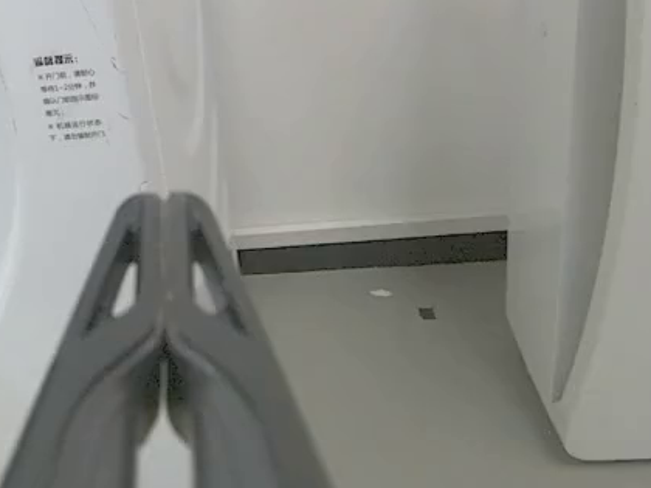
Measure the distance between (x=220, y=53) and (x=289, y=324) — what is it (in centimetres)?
34.3

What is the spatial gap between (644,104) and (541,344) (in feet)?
0.951

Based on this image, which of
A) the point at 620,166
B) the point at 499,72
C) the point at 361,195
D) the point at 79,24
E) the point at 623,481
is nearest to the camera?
the point at 79,24

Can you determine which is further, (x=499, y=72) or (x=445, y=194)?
(x=445, y=194)

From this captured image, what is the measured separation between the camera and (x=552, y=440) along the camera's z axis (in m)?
0.804

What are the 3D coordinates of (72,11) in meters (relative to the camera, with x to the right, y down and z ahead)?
(-0.118, -0.110, 0.339)

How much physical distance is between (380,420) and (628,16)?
46.3 cm

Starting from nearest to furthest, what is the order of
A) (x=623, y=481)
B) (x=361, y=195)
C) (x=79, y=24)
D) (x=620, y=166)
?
(x=79, y=24) < (x=620, y=166) < (x=623, y=481) < (x=361, y=195)

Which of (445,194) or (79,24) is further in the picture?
(445,194)

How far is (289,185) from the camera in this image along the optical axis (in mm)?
984

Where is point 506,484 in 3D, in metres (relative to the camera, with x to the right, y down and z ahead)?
(0.156, 0.214, 0.762)

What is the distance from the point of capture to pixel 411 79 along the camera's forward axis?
91.8 cm

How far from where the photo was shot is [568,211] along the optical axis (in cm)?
66.2

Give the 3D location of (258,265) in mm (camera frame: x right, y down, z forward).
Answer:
(-92, 28, 1041)

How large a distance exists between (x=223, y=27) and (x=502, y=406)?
0.504 m

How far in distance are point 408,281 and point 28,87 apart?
2.393 feet

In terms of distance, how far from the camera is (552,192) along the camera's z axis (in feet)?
2.257

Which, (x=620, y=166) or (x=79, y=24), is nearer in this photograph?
(x=79, y=24)

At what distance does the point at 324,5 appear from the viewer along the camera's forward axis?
0.865 metres

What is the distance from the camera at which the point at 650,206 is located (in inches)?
23.71

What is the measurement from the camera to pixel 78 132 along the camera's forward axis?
0.371m

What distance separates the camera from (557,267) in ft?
2.301

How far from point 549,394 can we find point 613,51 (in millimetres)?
333
